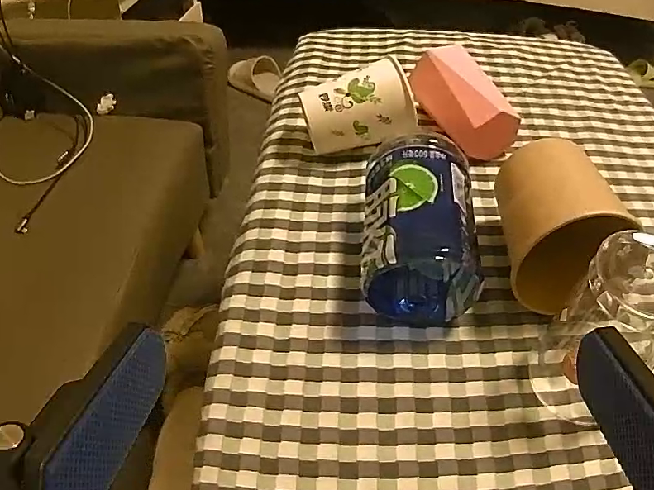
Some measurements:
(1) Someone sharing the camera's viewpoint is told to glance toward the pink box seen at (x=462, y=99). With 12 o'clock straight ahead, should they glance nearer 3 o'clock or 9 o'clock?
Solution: 3 o'clock
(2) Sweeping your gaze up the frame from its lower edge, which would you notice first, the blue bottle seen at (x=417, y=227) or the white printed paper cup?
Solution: the blue bottle
